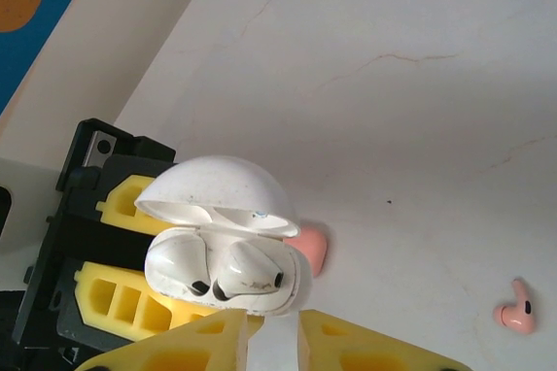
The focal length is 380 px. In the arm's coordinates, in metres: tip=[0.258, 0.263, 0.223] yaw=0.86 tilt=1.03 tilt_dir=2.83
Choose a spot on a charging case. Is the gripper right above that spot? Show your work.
Charging case: pixel (223, 200)
Spot straight below the gripper: (280, 328)
Gap right in the picture ≈ -0.002 m
Gap up in the picture ≈ 0.027 m
Picture right, in the arm's axes = (cos(yaw), sin(yaw)) = (cos(0.86), sin(0.86)) = (0.652, 0.758)
Picture up, in the arm's axes = (-sin(yaw), cos(yaw)) = (-0.758, 0.652)
Move = gap right · picture right + gap up · picture up = -0.002 · (0.652, 0.758) + 0.027 · (-0.758, 0.652) = (-0.022, 0.016) m
New position = tip + move = (0.258, 0.263) + (-0.022, 0.016) = (0.236, 0.279) m
Length of the move = √((-0.022)² + 0.016²) = 0.027 m
Lined up (within 0.02 m)? 0.027 ≥ 0.02, so no
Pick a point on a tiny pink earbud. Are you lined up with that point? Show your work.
Tiny pink earbud: pixel (516, 317)
Spot straight below the gripper: (280, 328)
Gap right in the picture ≈ 0.047 m
Gap up in the picture ≈ 0.021 m
Picture right, in the arm's axes = (cos(yaw), sin(yaw)) = (cos(0.86), sin(0.86)) = (0.652, 0.758)
Picture up, in the arm's axes = (-sin(yaw), cos(yaw)) = (-0.758, 0.652)
Move = gap right · picture right + gap up · picture up = 0.047 · (0.652, 0.758) + 0.021 · (-0.758, 0.652) = (0.015, 0.049) m
New position = tip + move = (0.258, 0.263) + (0.015, 0.049) = (0.273, 0.312) m
Length of the move = √(0.015² + 0.049²) = 0.051 m
Lined up (within 0.02 m)? 0.051 ≥ 0.02, so no
